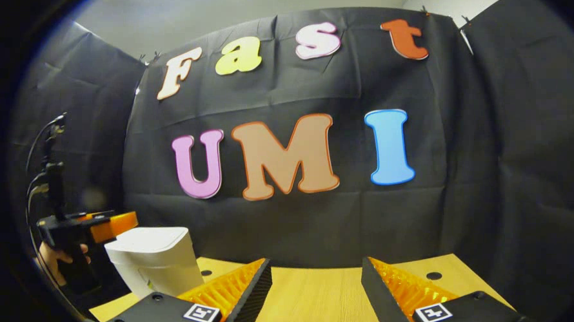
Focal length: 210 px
**Along the viewing direction, how far away is the surface at [140, 161]? Roughly is fine. Reply in plain English.**
Somewhere near 88cm.

**whether the surface at [486, 192] is farther from the viewer than the surface at [204, 128]
(yes/no)**
no

**Give the depth of the surface at [303, 40] relative to the camera. Roughly is fine. Reply in plain English.**
Roughly 76cm.

